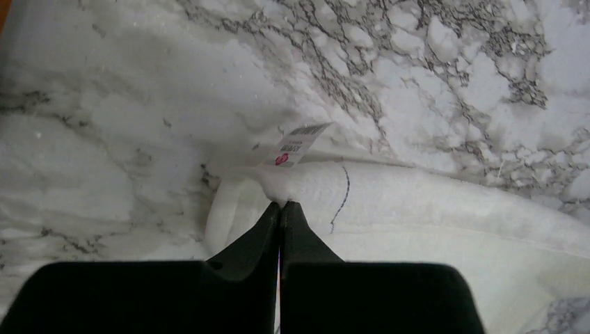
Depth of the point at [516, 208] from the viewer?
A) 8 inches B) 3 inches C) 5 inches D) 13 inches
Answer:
D
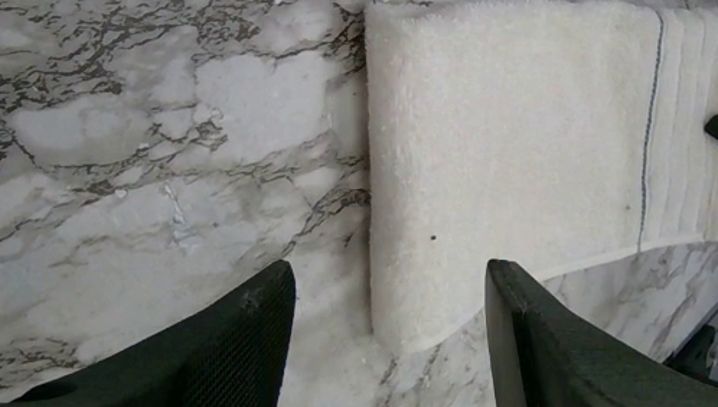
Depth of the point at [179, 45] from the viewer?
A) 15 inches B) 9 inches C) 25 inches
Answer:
B
